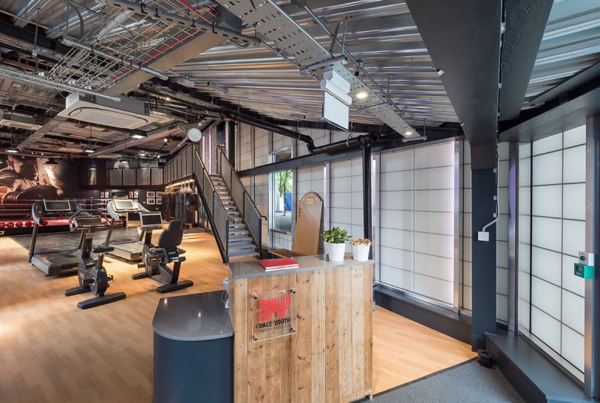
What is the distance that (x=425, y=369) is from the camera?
306cm

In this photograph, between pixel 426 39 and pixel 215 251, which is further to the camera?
pixel 215 251

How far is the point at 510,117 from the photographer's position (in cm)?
277

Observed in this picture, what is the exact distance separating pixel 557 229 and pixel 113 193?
2010 centimetres

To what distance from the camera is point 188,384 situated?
6.60 ft

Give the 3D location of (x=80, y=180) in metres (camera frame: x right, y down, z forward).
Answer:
(-12.46, -1.22, 15.84)

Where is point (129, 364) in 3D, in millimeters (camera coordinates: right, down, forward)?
(-1871, 1786, 3061)

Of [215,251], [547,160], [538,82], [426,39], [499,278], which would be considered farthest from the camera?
[215,251]

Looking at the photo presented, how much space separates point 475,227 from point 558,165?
1044mm

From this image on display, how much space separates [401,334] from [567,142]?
298cm

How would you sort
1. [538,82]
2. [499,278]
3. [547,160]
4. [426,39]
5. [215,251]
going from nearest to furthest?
1. [426,39]
2. [538,82]
3. [547,160]
4. [499,278]
5. [215,251]

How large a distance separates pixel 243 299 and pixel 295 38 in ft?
5.97

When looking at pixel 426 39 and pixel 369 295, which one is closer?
pixel 426 39

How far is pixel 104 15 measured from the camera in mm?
2367

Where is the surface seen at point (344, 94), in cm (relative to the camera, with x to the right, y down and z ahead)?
(35, -84, 219)

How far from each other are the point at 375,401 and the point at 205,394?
153 centimetres

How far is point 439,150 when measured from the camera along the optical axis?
4.31m

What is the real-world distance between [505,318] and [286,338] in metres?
3.17

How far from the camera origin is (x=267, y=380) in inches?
86.1

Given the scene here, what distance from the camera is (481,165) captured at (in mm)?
3355

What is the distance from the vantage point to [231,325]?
2166 millimetres

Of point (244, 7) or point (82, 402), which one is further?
point (82, 402)

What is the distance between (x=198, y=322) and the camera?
2.24 m
